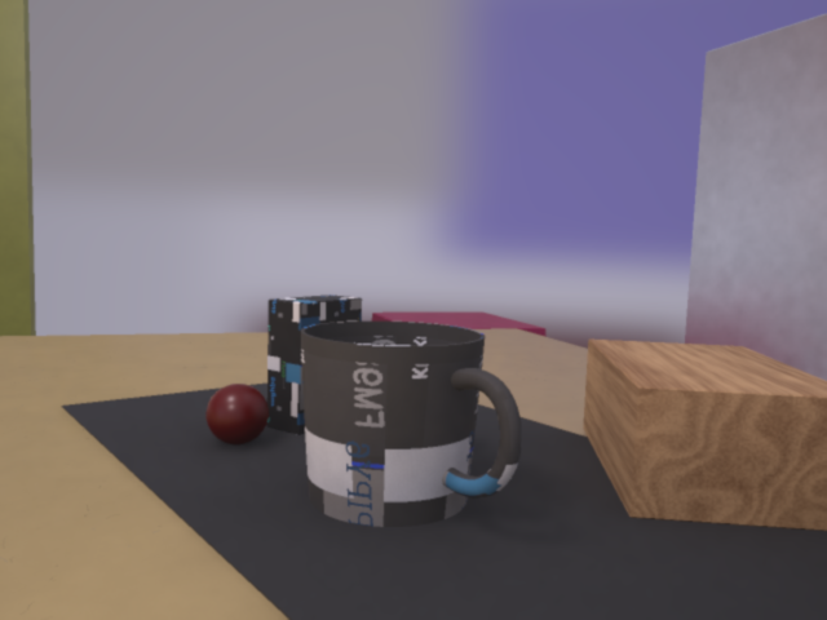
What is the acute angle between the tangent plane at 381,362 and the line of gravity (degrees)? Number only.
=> 3
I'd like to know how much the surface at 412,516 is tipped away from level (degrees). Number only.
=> 86
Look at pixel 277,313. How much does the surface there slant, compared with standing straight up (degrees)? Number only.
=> 0
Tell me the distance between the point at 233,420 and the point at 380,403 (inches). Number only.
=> 6.0
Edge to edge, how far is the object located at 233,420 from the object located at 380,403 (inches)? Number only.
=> 2.7
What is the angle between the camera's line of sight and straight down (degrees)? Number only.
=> 84
